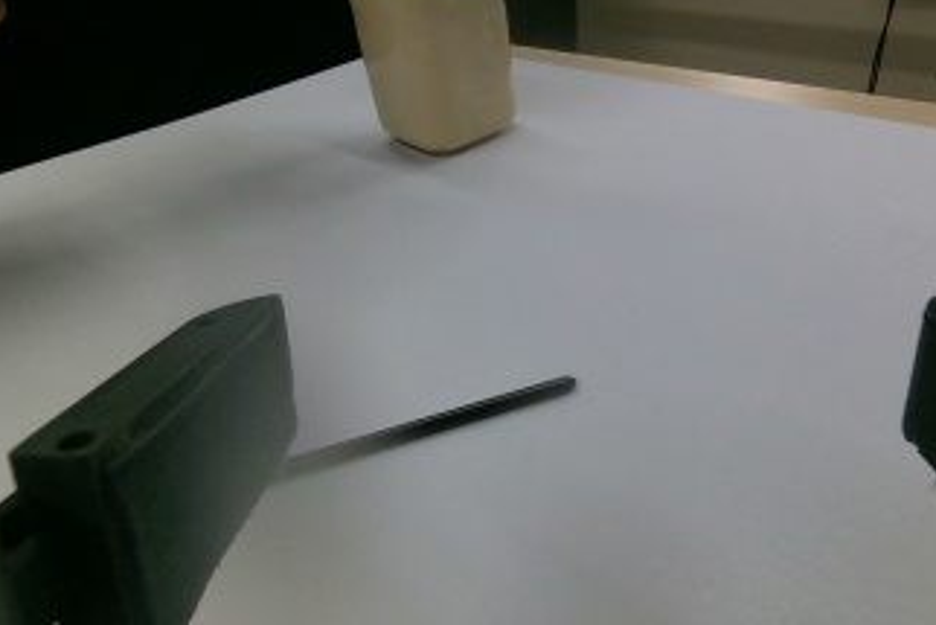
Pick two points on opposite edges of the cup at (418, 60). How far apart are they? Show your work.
Physical span ~ 9.9 cm
Edges: (367, 67), (511, 48)
Span in the image = sqrt((511 - 367)**2 + (67 - 48)**2) = 145 px
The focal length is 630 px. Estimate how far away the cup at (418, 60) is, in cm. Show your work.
Depth = focal length * physical span / span in the image = 630 * 9.9 / 145 = 43.0 cm
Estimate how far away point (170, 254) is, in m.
0.362
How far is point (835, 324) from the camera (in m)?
0.254
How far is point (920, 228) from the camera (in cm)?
30.5
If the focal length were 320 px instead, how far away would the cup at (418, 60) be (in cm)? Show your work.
Depth = focal length * physical span / span in the image = 320 * 9.9 / 145 = 21.8 cm
